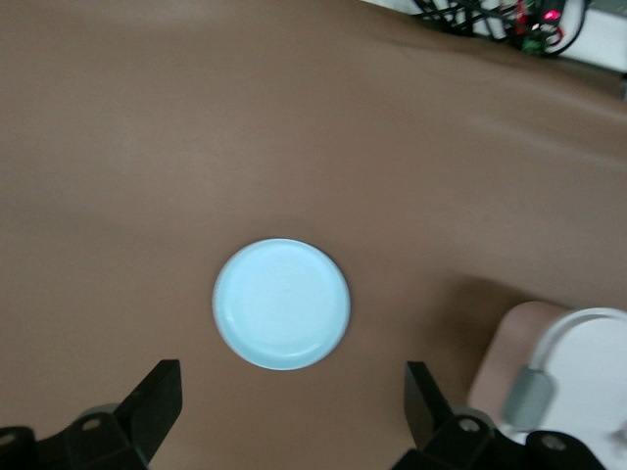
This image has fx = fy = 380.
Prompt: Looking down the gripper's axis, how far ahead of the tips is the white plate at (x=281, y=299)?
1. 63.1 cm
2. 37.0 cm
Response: 2. 37.0 cm

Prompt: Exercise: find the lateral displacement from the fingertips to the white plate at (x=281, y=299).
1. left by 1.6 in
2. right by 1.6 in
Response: 1. left by 1.6 in

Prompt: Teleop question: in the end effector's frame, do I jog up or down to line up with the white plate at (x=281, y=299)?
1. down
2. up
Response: 1. down

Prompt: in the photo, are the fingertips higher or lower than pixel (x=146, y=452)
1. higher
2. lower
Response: 1. higher

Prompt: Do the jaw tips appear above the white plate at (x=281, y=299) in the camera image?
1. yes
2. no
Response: 2. no

